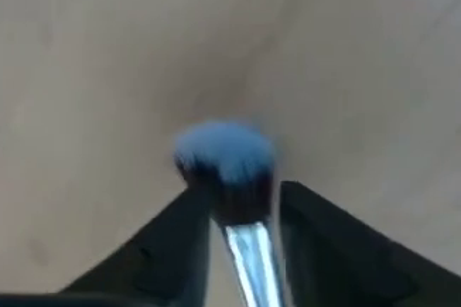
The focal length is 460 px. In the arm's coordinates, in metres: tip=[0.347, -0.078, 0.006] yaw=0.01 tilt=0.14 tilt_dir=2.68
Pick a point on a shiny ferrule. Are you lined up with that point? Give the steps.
Shiny ferrule: at (248, 248)
Spot straight below the gripper: (231, 194)
Offset right in the image ~ 0.005 m
Offset up in the image ~ -0.015 m
Image right, in the arm's axes = (cos(yaw), sin(yaw)) = (cos(0.01), sin(0.01)) = (1.000, 0.010)
Image up, in the arm's axes = (-sin(yaw), cos(yaw)) = (-0.010, 1.000)
Move = offset right * image right + offset up * image up = 0.005 * (1.000, 0.010) + (-0.015) * (-0.010, 1.000) = (0.005, -0.015) m
New position = tip + move = (0.347, -0.078) + (0.005, -0.015) = (0.352, -0.093) m
Distance to move = sqrt(0.005**2 + (-0.015)**2) = 0.016 m
Lined up (within 0.02 m)? 0.016 < 0.02, so yes
